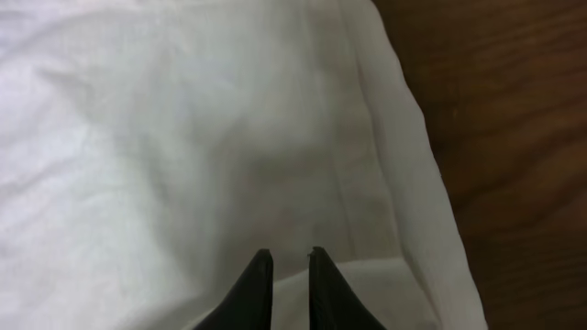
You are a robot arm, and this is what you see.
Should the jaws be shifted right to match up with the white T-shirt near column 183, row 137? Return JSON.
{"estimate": false}
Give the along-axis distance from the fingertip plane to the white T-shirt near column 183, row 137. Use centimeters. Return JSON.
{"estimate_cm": 5.6}
